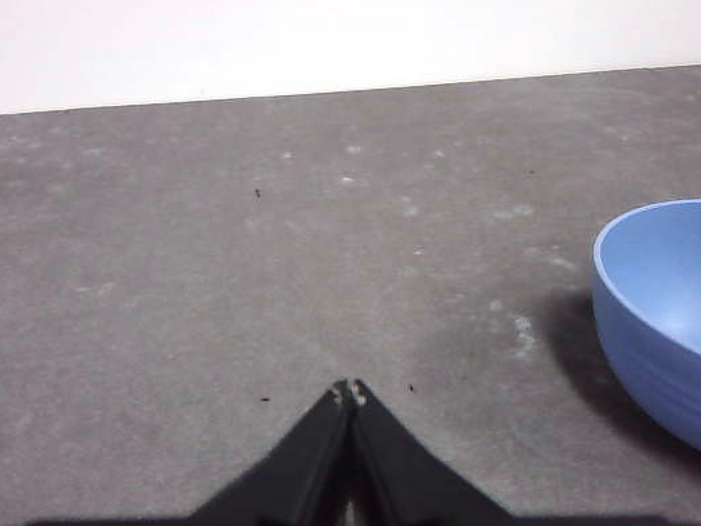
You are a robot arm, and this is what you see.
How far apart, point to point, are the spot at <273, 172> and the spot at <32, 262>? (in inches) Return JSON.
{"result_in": 8.6}
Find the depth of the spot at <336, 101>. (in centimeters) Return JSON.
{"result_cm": 74.6}
